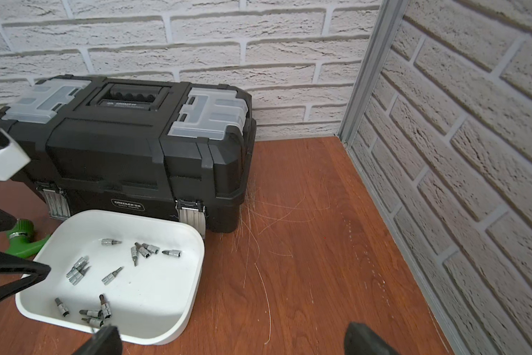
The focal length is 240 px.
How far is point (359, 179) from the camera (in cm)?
51.8
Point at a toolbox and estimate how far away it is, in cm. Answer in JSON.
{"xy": [140, 147], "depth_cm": 33.3}
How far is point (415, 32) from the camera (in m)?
0.408
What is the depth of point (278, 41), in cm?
49.0
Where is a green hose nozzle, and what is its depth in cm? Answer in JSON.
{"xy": [23, 248], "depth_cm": 40.6}
